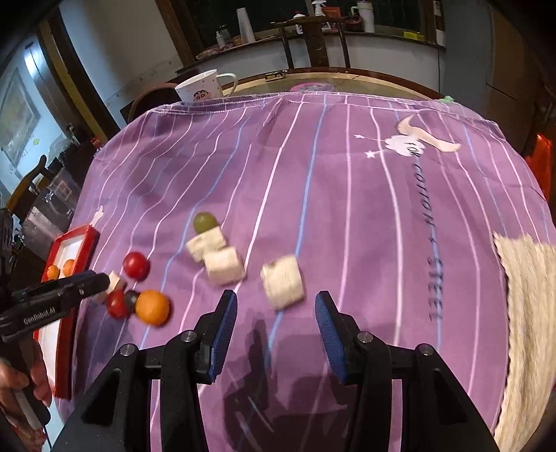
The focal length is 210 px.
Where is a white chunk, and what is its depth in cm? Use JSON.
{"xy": [283, 285], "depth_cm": 14.5}
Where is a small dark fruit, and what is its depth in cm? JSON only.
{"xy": [131, 298], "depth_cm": 17.6}
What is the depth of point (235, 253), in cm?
17.1
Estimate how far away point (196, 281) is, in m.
0.190
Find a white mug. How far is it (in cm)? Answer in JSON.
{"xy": [201, 90], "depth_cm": 34.7}
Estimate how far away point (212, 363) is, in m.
0.064
